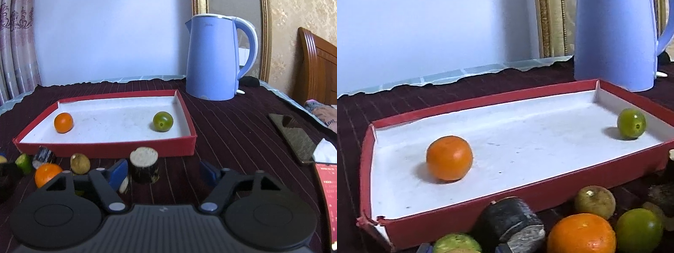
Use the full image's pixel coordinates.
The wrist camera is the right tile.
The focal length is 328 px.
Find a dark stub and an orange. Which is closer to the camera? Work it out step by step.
Dark stub: at (513, 226), depth ≈ 19.7 cm
Orange: at (448, 159), depth ≈ 28.4 cm
Compare the depths: 19.7 < 28.4
Closer to the camera: dark stub
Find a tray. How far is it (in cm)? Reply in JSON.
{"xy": [524, 195], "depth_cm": 22.6}
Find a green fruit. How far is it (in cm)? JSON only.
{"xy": [631, 124], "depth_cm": 31.3}
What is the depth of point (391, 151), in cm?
36.2
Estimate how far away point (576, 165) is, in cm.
29.8
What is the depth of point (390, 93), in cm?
57.8
